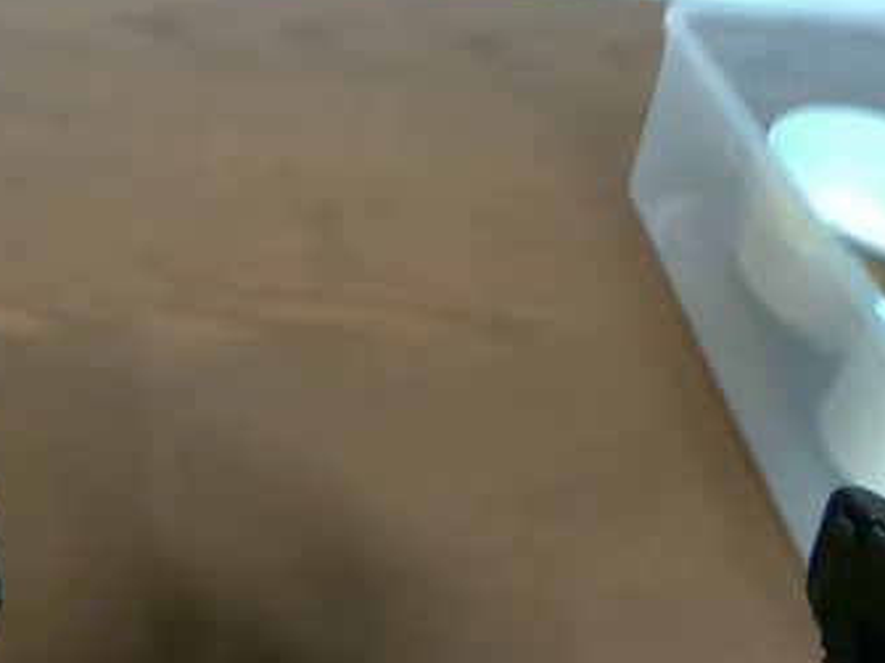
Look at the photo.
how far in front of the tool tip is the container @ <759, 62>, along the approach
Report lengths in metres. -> 0.319m
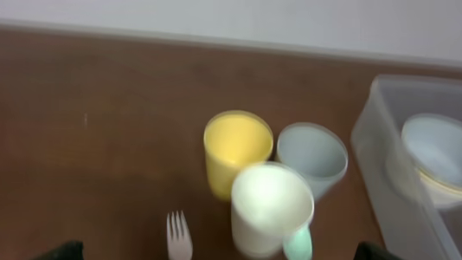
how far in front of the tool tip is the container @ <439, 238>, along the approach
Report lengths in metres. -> 0.107m
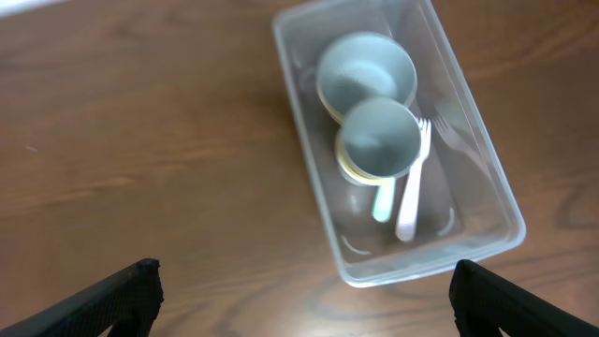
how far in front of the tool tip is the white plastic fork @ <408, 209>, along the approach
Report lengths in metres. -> 0.257m
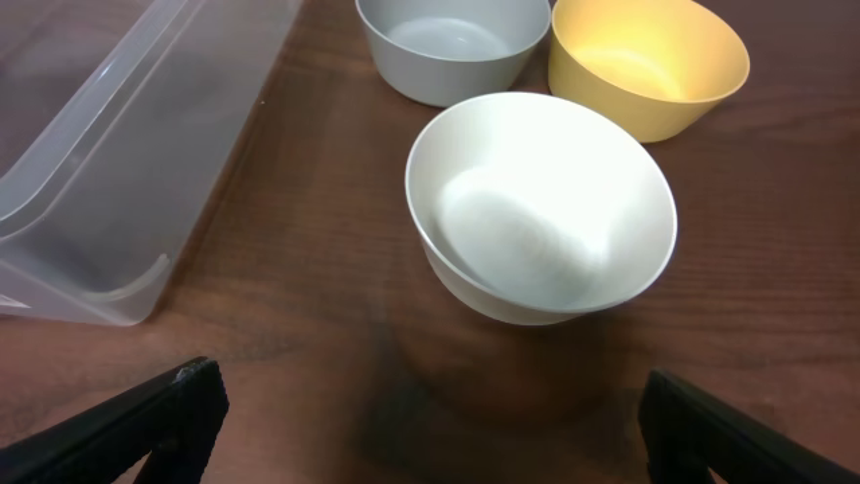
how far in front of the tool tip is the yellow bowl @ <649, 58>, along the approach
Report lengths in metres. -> 0.263m
